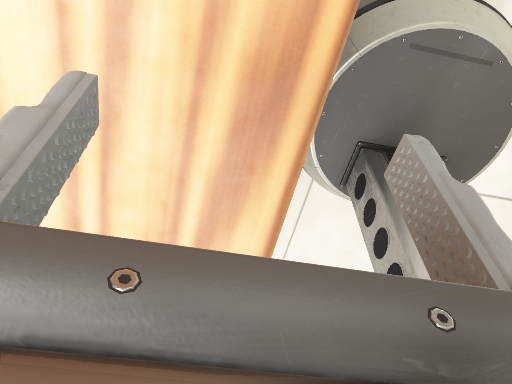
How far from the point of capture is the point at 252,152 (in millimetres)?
258

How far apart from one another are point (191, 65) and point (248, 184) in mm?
87

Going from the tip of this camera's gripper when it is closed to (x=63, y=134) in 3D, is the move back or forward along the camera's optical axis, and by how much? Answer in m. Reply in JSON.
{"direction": "back", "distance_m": 0.039}

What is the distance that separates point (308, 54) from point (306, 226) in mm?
1274

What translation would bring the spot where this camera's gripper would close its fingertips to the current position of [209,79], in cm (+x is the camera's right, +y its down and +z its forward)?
(-2.5, -4.0, 7.7)

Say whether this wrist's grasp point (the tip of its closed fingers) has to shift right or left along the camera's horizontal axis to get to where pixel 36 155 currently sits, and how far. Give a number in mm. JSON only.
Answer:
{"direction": "left", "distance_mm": 52}

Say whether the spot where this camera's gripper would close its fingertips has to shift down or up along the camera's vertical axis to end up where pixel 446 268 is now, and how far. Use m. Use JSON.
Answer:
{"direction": "down", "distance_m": 0.045}

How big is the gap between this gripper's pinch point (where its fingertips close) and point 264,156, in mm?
109

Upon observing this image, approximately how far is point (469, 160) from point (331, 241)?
2.075 feet

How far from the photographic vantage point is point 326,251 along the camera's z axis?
155.1 centimetres

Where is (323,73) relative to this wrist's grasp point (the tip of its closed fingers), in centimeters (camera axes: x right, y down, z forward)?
(3.9, -4.3, 7.6)

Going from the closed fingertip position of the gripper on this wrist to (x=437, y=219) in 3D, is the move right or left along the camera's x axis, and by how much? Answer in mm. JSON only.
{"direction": "right", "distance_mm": 55}

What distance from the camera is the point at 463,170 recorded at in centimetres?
101.4

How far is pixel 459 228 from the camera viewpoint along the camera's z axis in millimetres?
112

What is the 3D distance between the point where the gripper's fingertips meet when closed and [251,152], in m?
0.107

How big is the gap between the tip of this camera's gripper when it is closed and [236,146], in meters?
0.104

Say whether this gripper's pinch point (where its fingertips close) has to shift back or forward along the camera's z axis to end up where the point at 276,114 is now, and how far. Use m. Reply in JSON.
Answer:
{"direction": "forward", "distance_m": 0.091}

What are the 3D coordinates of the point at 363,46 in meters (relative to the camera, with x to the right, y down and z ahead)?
(0.219, -0.296, 0.826)

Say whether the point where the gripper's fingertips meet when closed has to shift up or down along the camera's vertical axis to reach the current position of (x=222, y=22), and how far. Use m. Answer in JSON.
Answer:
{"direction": "up", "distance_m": 0.064}

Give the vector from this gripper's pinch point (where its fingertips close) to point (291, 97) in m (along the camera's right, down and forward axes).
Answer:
(0.021, -0.031, 0.084)
